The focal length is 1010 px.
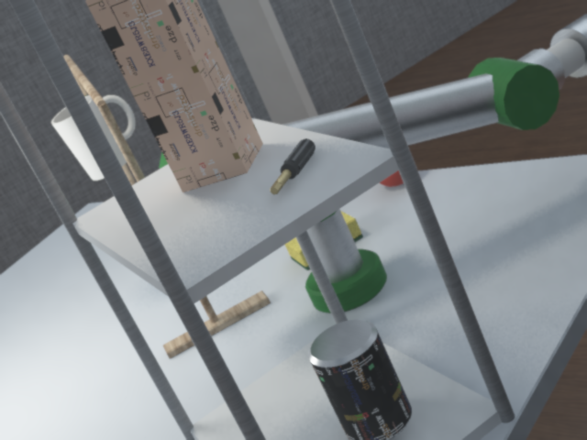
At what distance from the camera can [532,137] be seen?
336.0 cm

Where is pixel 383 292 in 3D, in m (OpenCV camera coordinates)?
(0.118, 0.095, 1.311)

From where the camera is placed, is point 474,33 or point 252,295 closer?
point 252,295

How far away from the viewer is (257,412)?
1159 mm

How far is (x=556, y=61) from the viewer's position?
1.28m

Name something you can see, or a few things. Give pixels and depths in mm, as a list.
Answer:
- can [360,380]: 984 mm

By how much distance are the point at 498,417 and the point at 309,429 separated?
211mm

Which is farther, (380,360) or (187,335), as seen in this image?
(187,335)

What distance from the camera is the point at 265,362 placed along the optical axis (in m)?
1.28

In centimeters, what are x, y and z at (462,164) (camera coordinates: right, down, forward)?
(57.1, -18.7, 339.9)

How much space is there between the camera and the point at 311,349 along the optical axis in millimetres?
1013

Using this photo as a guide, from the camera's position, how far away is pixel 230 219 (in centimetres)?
90.1

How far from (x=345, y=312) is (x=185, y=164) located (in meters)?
0.40

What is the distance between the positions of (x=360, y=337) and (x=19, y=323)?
0.91 metres

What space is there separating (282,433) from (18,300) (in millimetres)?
867

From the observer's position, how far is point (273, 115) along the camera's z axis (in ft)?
13.43

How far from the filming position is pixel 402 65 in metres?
4.51

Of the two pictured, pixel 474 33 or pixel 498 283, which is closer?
pixel 498 283
